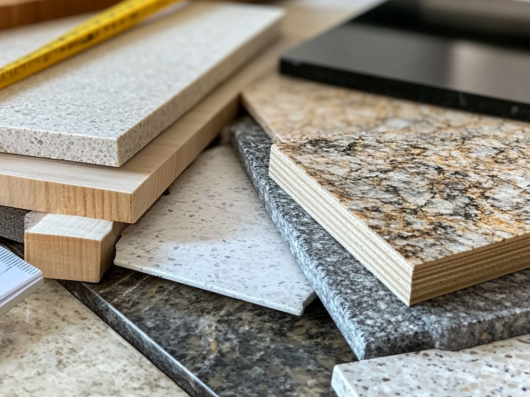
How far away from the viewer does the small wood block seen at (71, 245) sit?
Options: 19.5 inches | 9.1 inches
19.5 inches

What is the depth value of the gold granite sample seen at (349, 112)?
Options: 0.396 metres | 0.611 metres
0.611 metres

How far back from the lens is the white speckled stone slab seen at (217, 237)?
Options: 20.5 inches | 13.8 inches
20.5 inches

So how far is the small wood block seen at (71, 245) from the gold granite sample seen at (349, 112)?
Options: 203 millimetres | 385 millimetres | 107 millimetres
203 millimetres

